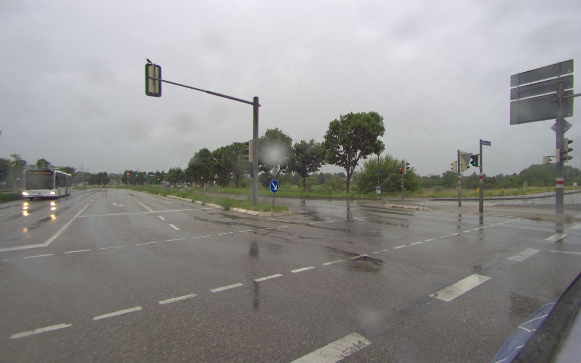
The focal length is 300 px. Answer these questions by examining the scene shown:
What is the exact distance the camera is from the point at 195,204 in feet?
62.0

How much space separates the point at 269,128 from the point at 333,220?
39.0m

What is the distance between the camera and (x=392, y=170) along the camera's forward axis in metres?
39.2

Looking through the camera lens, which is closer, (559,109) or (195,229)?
(195,229)

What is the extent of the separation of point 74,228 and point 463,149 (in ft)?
65.5

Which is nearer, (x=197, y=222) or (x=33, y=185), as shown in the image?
(x=197, y=222)

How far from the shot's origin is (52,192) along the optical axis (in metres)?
30.2

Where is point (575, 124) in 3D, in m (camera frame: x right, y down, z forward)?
(13.20, -2.36, 13.74)

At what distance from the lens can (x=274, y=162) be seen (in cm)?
5125

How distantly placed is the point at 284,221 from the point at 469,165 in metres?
13.6

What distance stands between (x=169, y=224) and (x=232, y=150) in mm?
51600

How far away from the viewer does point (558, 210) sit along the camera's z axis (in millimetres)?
14403

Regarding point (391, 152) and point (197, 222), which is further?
point (391, 152)

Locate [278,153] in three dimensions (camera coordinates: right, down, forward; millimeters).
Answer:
(-1217, -3630, 46089)

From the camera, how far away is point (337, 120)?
33.6 metres

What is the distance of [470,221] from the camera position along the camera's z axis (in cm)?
1082

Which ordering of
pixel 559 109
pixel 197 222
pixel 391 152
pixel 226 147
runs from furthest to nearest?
1. pixel 226 147
2. pixel 391 152
3. pixel 559 109
4. pixel 197 222

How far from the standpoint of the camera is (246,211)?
14135 mm

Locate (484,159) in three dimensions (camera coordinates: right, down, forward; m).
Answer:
(9.56, -0.84, 14.49)

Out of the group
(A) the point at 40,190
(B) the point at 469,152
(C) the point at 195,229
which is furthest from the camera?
(A) the point at 40,190

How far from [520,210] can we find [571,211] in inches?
71.0

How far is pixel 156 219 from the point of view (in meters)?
11.9

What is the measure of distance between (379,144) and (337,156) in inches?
184
